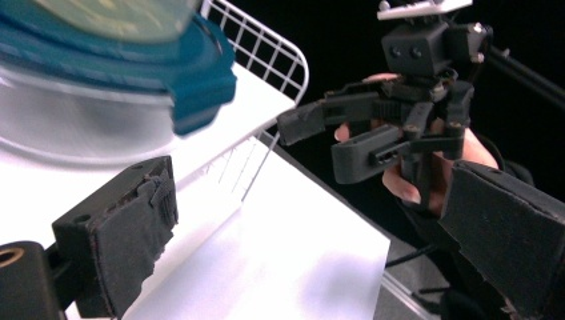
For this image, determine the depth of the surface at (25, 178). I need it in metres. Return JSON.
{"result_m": 0.139}
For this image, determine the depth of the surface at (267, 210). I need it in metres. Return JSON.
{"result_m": 0.479}
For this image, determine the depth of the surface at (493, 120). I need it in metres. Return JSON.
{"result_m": 0.986}
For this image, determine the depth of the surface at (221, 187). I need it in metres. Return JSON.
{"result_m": 0.450}
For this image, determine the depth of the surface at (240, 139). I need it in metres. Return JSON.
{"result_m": 0.247}
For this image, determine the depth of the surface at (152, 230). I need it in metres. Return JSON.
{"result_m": 0.080}
